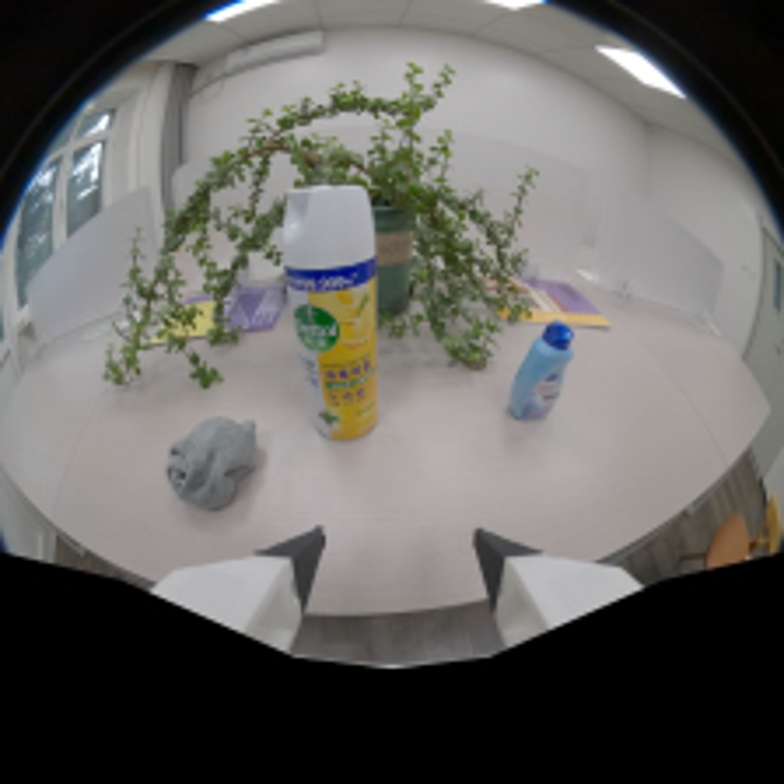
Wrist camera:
**If the Dettol spray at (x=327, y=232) and the leafy green plant are sorted by x with reverse=False, which ends up last, the Dettol spray or the leafy green plant?**
the leafy green plant

**To slide the Dettol spray toward the leafy green plant, which way should I push it, left or right, from the camera's view?**
right

**After mirroring the image top-to-bottom, is the grey cloth at (x=204, y=470) on the right or left side?**
left

